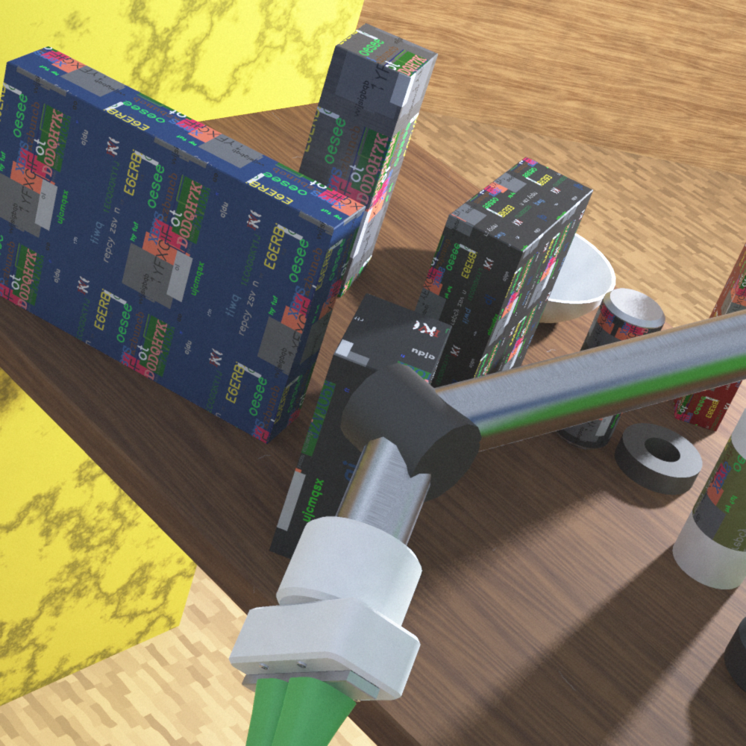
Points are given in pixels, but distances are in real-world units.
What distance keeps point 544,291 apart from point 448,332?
0.672 ft

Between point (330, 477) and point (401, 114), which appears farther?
point (401, 114)

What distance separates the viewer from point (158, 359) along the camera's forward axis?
1.190m

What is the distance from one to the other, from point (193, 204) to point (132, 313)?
4.57 inches

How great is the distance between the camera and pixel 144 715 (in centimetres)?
209.3

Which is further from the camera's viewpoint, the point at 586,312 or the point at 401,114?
the point at 586,312

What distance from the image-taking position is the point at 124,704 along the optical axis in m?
2.098

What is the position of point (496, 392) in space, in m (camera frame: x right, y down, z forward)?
(0.067, 0.010, 0.830)

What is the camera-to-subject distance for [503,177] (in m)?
1.174

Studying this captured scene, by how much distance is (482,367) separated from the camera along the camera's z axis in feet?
3.788

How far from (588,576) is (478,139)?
113.58 inches

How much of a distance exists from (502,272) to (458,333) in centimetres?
6.4

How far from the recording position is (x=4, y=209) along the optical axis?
1197 mm

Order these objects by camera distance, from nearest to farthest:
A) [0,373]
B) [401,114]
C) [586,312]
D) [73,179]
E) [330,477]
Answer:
[330,477], [73,179], [401,114], [586,312], [0,373]

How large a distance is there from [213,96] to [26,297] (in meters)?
0.480

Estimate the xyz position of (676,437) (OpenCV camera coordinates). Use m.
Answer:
(0.259, 0.055, 1.315)

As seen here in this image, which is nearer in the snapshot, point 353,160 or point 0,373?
point 353,160

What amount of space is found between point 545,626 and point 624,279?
2.514 m

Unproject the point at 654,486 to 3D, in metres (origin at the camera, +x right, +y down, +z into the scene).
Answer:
(0.233, 0.094, 1.272)

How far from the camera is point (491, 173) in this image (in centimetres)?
379.7

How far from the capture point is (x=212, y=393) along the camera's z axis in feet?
3.872

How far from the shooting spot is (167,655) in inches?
86.36

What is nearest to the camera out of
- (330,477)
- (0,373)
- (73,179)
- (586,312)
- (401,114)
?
(330,477)
